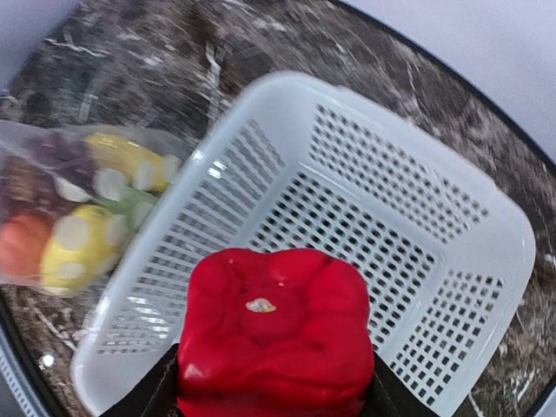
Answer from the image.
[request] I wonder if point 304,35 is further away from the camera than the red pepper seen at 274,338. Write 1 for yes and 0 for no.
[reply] 1
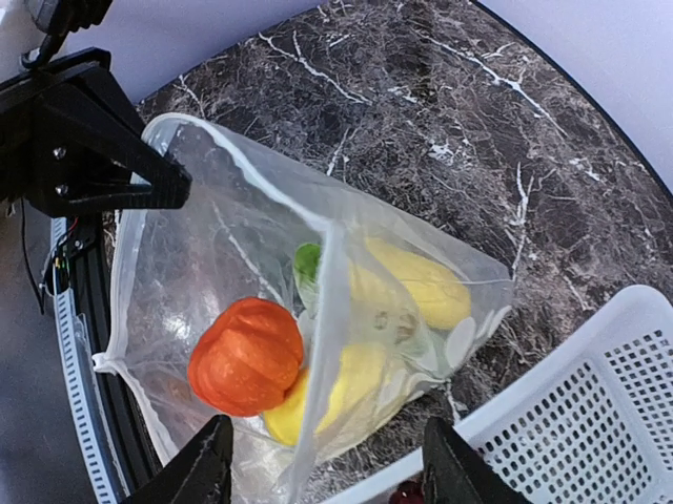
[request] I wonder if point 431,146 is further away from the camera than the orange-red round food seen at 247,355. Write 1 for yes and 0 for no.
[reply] 1
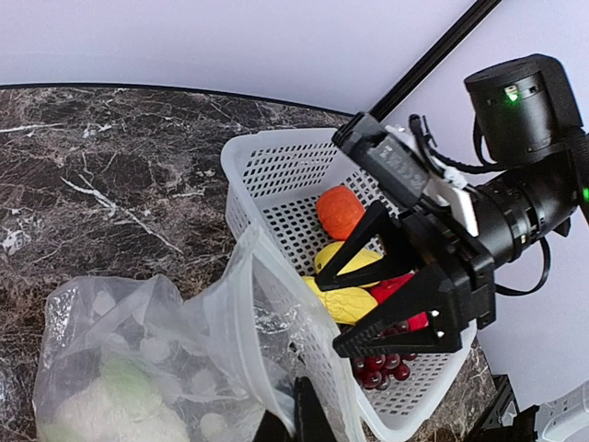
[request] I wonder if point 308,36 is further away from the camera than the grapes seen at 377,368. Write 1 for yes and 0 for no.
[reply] 1
